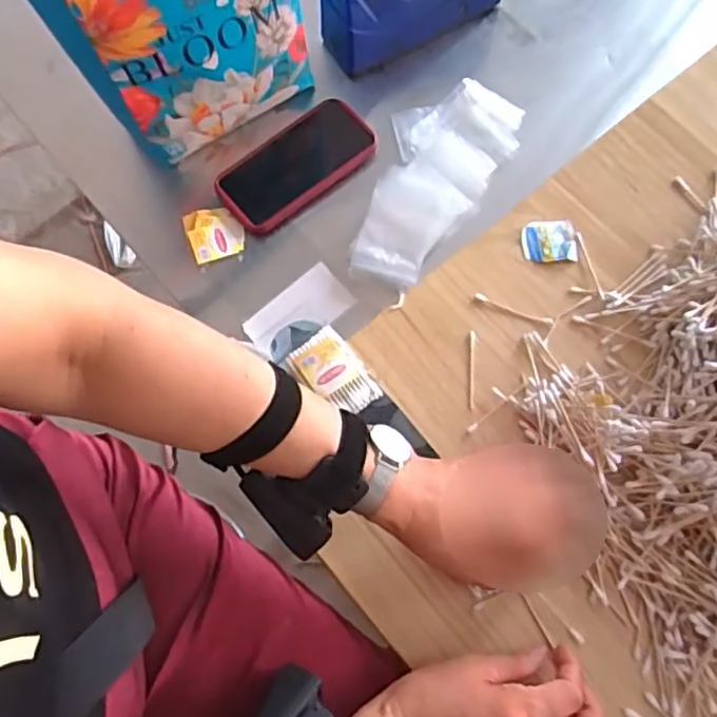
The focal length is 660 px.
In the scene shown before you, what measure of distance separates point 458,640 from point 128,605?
0.25m

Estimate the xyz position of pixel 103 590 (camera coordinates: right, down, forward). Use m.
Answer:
(-0.157, 0.143, 0.405)

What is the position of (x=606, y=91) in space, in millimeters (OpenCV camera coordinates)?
(294, -316, 777)

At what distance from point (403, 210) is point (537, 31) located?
0.32 m

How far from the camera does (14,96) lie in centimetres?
76.7

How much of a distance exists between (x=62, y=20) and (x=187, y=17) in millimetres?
103

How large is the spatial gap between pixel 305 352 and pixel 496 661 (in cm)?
27.9

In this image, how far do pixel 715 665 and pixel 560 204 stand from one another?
40.5cm

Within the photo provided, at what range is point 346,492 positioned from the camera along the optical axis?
0.41m

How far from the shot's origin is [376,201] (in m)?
0.67

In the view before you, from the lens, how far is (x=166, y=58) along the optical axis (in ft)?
1.99

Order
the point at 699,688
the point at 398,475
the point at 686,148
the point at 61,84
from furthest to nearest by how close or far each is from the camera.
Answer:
1. the point at 61,84
2. the point at 686,148
3. the point at 699,688
4. the point at 398,475

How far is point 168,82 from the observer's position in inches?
24.79

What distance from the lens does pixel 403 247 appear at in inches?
25.76

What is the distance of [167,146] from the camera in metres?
0.70

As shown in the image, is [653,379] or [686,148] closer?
[653,379]

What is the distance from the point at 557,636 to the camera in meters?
0.49

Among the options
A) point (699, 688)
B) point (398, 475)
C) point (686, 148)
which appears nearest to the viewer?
point (398, 475)

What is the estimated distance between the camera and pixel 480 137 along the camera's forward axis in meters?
0.70

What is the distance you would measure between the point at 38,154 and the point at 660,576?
131.5cm

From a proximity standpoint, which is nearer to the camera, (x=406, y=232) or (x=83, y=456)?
(x=83, y=456)

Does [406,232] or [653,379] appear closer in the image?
[653,379]

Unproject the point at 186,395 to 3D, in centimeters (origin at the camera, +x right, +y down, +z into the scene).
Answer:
(-9.7, 2.1, 37.0)
